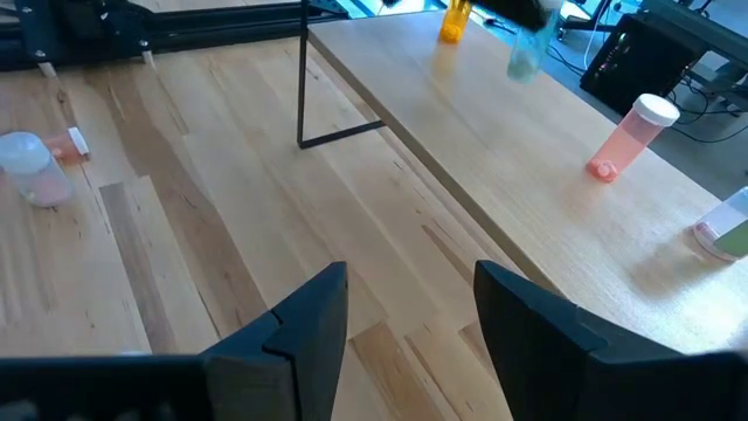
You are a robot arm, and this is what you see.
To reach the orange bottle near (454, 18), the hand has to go right.
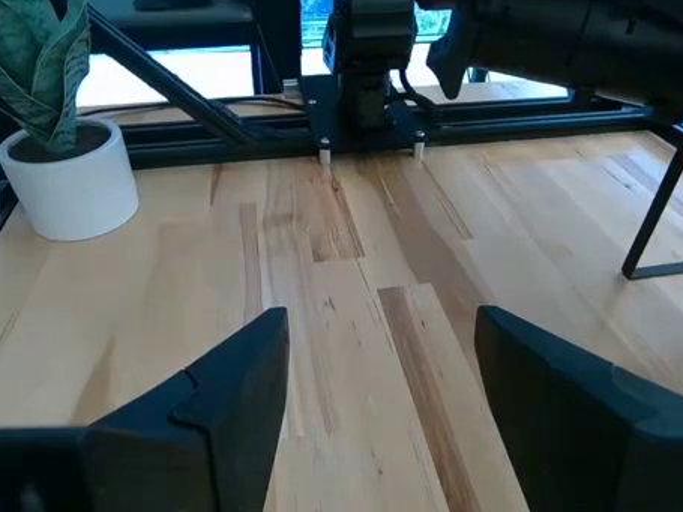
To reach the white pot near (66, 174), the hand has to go left.
